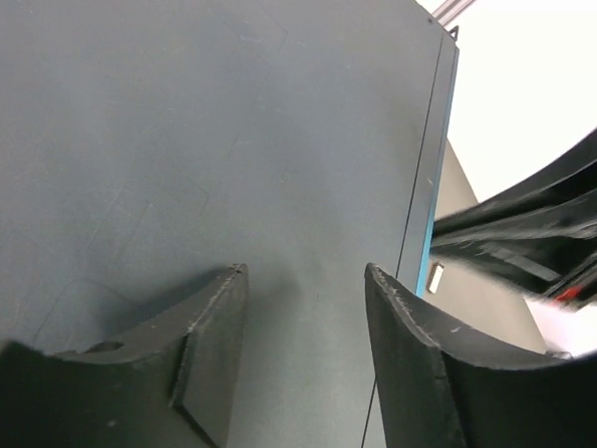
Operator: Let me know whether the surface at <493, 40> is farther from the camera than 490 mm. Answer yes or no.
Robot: Yes
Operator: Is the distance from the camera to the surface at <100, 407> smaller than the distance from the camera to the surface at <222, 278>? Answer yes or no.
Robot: Yes
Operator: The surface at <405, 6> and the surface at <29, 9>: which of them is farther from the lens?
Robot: surface at <405, 6>
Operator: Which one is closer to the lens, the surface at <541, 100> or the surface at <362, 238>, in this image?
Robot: surface at <362, 238>
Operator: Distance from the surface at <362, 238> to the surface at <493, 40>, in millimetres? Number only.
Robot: 731
